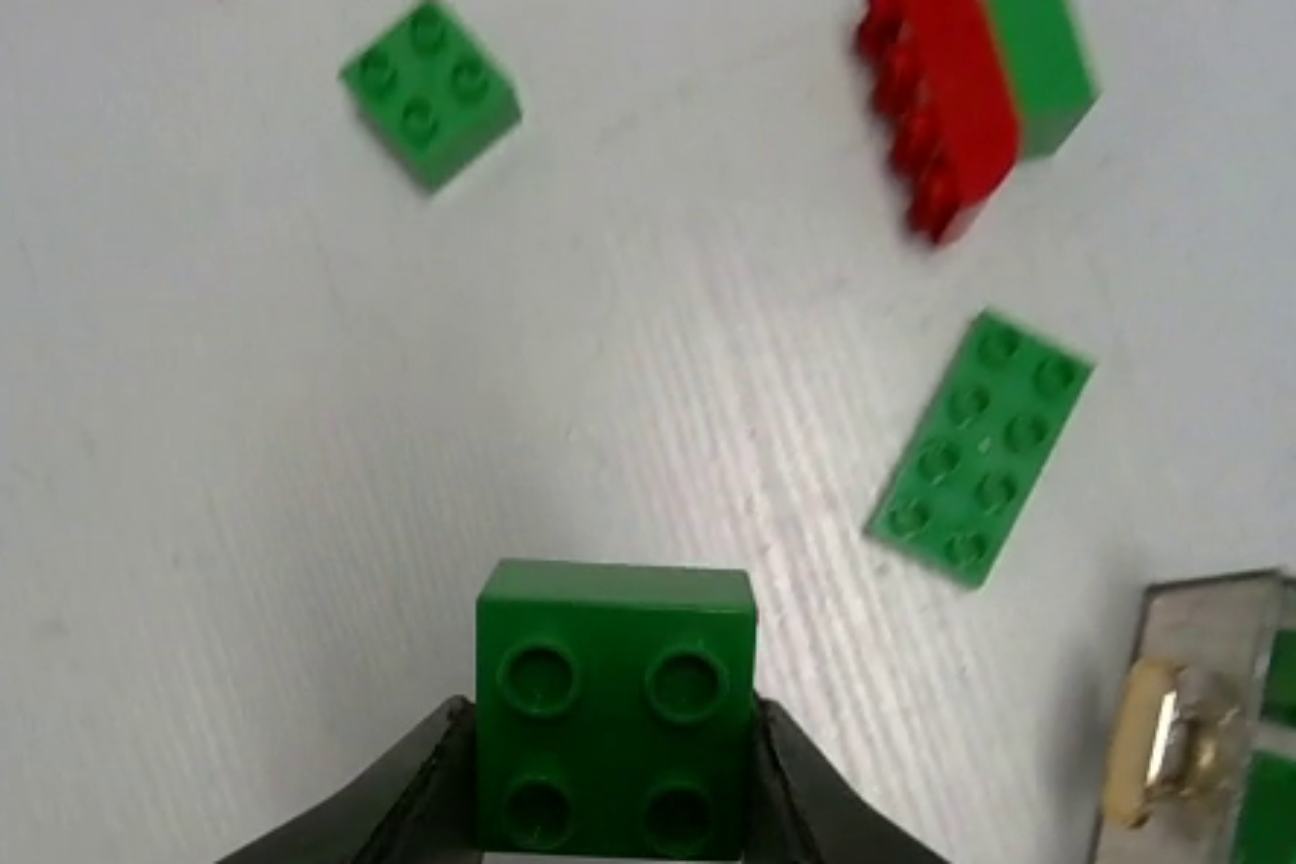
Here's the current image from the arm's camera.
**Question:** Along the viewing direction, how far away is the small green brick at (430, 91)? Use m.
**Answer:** 0.279 meters

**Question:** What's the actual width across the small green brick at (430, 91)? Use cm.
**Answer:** 3.3 centimeters

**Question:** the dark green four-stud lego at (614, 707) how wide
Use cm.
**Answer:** 3.1 centimeters

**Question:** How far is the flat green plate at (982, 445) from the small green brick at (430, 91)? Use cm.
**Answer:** 16.1 centimeters

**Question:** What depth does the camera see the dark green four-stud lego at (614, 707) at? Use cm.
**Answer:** 12.8 centimeters

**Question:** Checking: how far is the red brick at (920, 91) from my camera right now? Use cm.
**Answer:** 26.9 centimeters

